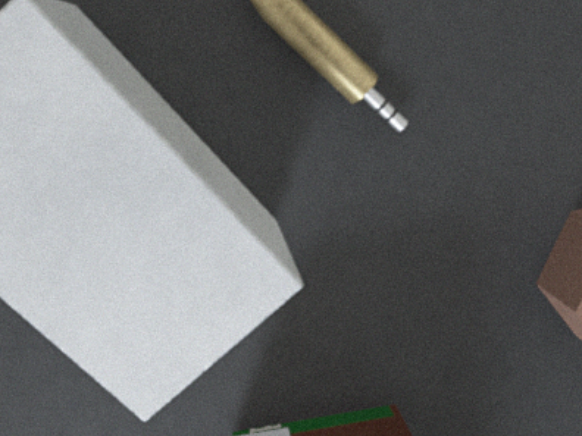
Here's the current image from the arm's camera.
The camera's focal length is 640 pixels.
The 3D distance between the plug at [319, 46] and the block at [84, 203] comes to sixty-eight millimetres.
Of the plug at [319, 46] and the block at [84, 203], the one nearer the lens is the block.
Going straight from the spot at pixel [562, 18] to the spot at pixel [25, 404] covers one hundred seventy-four millimetres.
Of the spot at pixel [562, 18] and the spot at pixel [100, 326], the one farther from the camera is the spot at pixel [562, 18].
Measured point to point, the spot at pixel [100, 326] and the spot at pixel [516, 378] are one hundred twenty-eight millimetres apart.
From the lens, the spot at pixel [372, 49] is about one hundred sixty millimetres away.
From where the picture was taken, the spot at pixel [25, 404] is about one hundred seventy-three millimetres away.
